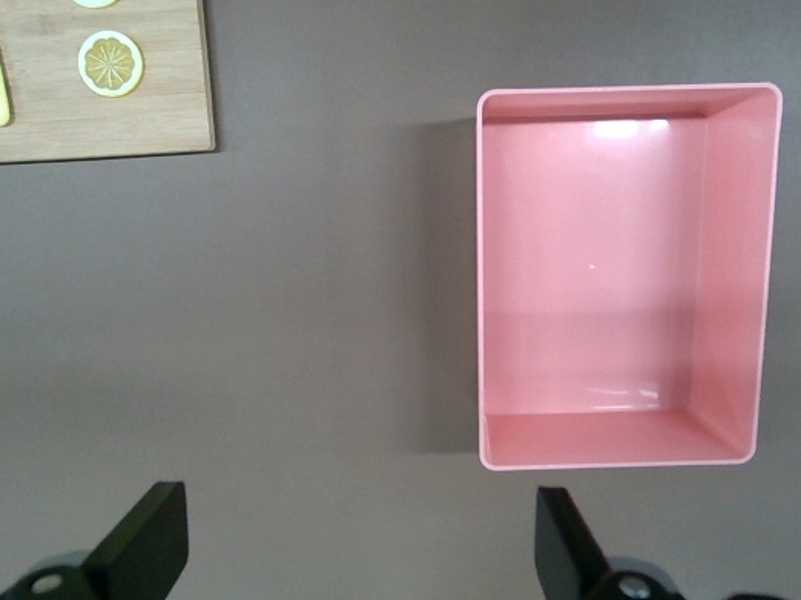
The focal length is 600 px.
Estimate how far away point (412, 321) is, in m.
0.604
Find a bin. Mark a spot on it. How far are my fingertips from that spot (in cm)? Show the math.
Where the fingertips would meet: at (366, 498), depth ~ 16.4 cm
Bin: at (734, 263), depth ~ 53.6 cm
Forward = object depth - fingertip depth = 53.6 - 16.4 = 37.2 cm
Right of the fingertips ~ 30.9 cm
Down from the fingertips ~ -7.7 cm
Distance = sqrt(forward**2 + right**2 + down**2) = sqrt(37.2**2 + 30.9**2 + (-7.7)**2) = 49.0 cm
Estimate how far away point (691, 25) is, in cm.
55.4
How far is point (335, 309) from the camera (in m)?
0.603
